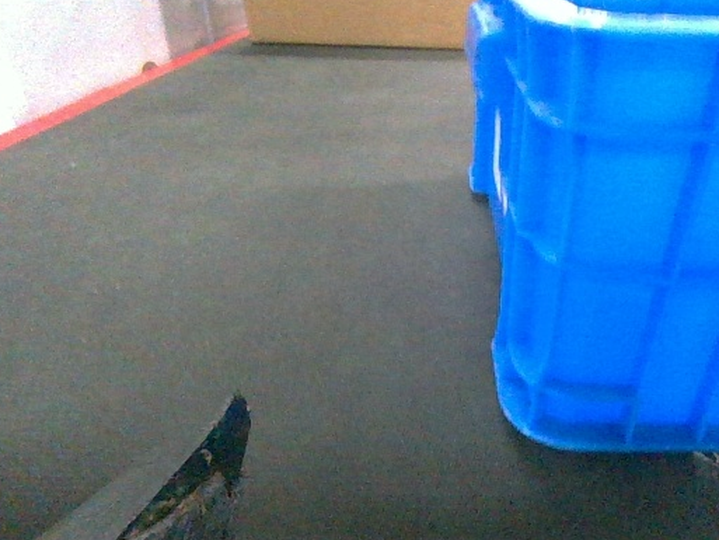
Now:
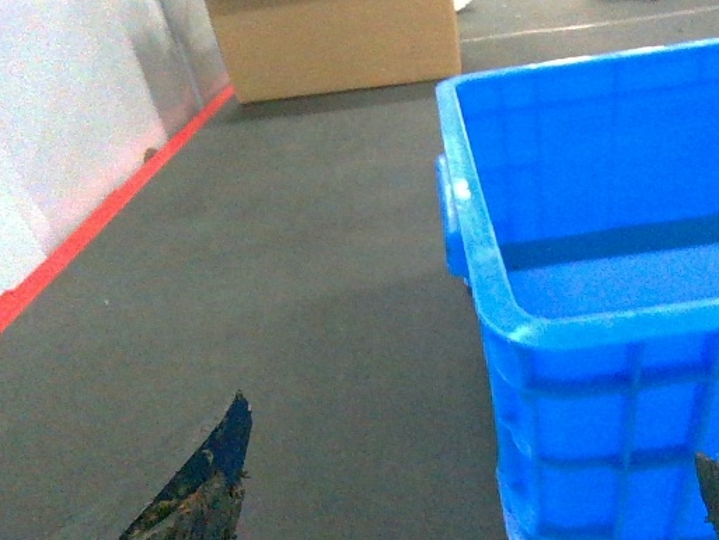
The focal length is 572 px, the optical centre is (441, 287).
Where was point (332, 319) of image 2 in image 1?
[322, 204]
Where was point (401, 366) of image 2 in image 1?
[392, 248]
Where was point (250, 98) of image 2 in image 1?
[263, 38]
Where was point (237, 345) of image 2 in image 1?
[211, 213]
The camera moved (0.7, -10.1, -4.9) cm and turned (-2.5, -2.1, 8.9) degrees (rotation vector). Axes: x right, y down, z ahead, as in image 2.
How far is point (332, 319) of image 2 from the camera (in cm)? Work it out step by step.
In image 1: (322, 204)
Lens distortion: small
Without the rotation = (322, 204) rotated by (2.5, 2.1, -8.9) degrees = (330, 197)
Shift in y = 197 - 319 = -122 px
Pixels from centre = 197 - 287 = -90 px
Depth = (focal length * move down - pixels from centre * move ahead) / shift = (572 * (-10.1) - (-90) * (-4.9)) / (-122) = (-5777.2 - 441) / (-122) = -6218.2 / (-122) = 51.0 cm
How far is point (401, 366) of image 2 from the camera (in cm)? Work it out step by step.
In image 1: (392, 248)
Lens distortion: small
Without the rotation = (392, 248) rotated by (2.5, 2.1, -8.9) degrees = (405, 230)
Shift in y = 230 - 366 = -136 px
Pixels from centre = 230 - 287 = -57 px
Depth = (focal length * move down - pixels from centre * move ahead) / shift = (572 * (-10.1) - (-57) * (-4.9)) / (-136) = (-5777.2 - 279.3) / (-136) = -6056.5 / (-136) = 44.5 cm
